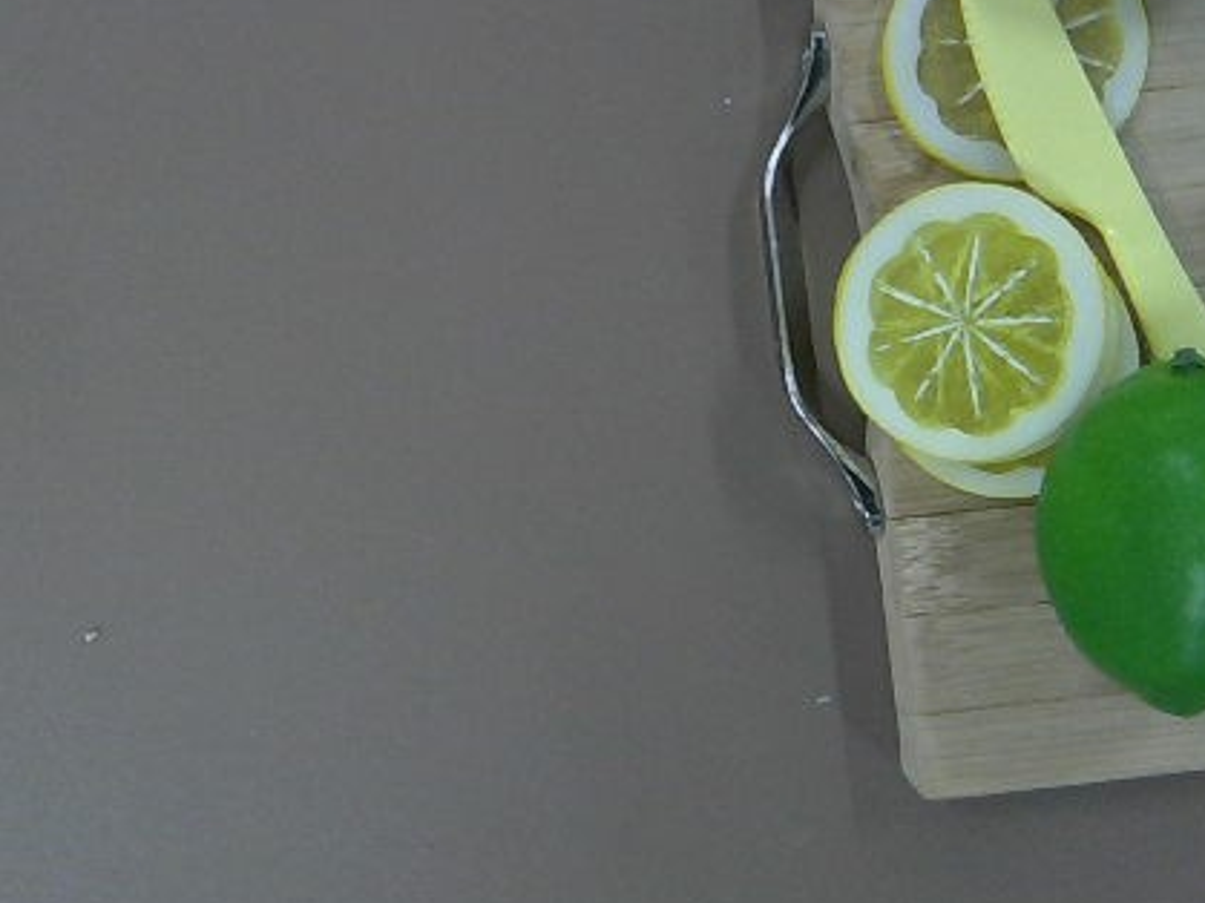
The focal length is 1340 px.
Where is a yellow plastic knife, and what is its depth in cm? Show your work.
Pixel: (1051, 116)
Edge pixels: (1018, 168), (1108, 123)
Size in the image = sqrt((1108 - 1018)^2 + (168 - 123)^2) = 101 px
Physical size: about 2.2 cm
Distance from the camera = focal length * physical size / size in the image = 1340 * 2.2 / 101 = 29.2 cm
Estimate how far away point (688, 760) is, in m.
0.31
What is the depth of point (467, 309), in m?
0.31
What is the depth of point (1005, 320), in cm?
28.1
